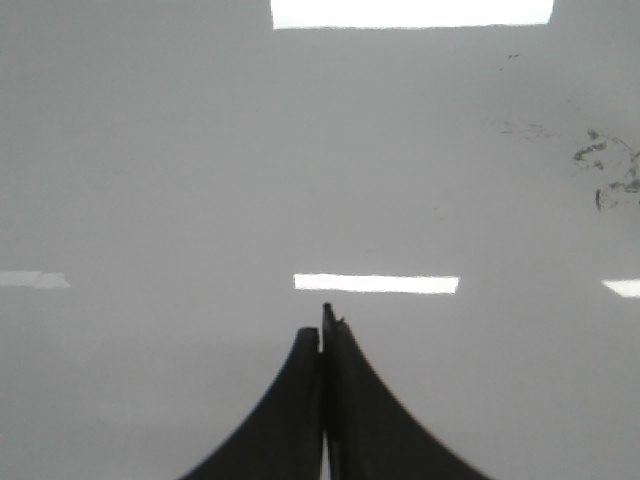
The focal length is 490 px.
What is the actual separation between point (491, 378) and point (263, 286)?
0.528 feet

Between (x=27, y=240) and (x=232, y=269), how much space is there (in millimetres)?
145

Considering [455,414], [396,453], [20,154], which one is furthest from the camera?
[20,154]

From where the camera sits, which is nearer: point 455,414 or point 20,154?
point 455,414

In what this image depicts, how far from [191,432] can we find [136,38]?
28.2cm

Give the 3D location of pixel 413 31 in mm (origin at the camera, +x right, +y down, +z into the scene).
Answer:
(71, -145, 365)

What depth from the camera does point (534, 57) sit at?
1.178 ft

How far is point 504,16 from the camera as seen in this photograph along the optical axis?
365 mm

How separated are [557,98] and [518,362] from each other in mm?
187

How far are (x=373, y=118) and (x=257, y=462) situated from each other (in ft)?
1.03

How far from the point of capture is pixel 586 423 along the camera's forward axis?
316 millimetres

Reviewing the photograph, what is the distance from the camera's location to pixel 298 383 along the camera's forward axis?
0.09 metres

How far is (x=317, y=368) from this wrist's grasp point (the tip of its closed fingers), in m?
0.03

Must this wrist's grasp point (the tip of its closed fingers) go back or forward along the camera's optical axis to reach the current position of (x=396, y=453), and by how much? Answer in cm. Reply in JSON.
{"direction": "back", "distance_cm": 5.1}

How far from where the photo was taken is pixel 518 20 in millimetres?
364

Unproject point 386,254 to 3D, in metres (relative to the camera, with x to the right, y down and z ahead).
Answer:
(0.048, 0.018, 0.336)

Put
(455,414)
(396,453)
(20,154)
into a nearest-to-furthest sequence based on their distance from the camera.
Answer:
1. (396,453)
2. (455,414)
3. (20,154)

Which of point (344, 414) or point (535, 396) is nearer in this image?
point (344, 414)

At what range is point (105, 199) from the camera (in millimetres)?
349

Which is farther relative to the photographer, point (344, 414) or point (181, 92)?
point (181, 92)

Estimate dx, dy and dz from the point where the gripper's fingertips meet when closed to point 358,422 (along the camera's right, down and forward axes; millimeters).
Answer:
(3, -3, -42)

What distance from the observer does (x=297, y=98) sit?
0.36 metres

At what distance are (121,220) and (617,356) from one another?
344 millimetres

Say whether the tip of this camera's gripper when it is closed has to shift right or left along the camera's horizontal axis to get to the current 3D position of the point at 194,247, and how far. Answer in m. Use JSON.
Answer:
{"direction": "left", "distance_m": 0.088}

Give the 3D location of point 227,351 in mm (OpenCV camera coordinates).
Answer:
(-60, 82, 329)

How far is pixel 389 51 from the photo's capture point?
36.2 centimetres

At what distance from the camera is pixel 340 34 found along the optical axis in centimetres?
36.5
